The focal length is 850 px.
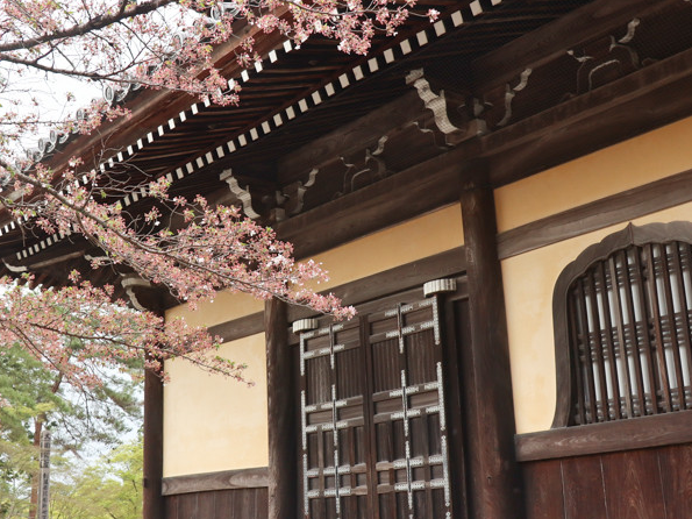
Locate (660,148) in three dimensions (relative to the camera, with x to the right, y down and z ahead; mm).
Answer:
(2023, -723, 5625)

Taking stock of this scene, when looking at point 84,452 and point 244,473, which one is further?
point 84,452

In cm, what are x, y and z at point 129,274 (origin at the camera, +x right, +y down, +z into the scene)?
(-250, 17, 973)

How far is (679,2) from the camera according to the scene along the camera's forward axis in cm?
520

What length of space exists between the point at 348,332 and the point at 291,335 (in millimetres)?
708

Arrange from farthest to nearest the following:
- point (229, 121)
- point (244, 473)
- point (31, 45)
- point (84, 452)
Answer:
point (84, 452) → point (244, 473) → point (229, 121) → point (31, 45)

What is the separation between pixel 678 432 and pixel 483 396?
1.34 metres

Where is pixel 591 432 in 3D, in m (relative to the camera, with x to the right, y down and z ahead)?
(1.56, 1.09, 5.64)

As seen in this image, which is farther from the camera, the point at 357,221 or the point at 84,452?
the point at 84,452

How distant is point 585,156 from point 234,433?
4588 mm

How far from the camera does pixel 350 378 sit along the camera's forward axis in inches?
290

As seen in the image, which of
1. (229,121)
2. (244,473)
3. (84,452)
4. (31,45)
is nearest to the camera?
(31,45)

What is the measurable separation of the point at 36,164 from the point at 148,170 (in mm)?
2591

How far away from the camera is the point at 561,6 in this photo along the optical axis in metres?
5.51

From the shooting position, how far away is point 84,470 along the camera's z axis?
2360 cm

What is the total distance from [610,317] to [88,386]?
3736 mm

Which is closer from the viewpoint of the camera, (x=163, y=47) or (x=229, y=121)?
(x=163, y=47)

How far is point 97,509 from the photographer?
23098 mm

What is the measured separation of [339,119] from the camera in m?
7.09

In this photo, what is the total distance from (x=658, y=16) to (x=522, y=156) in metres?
1.35

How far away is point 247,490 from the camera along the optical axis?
27.6 ft

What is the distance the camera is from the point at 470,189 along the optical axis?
21.0 feet

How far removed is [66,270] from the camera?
10.6m
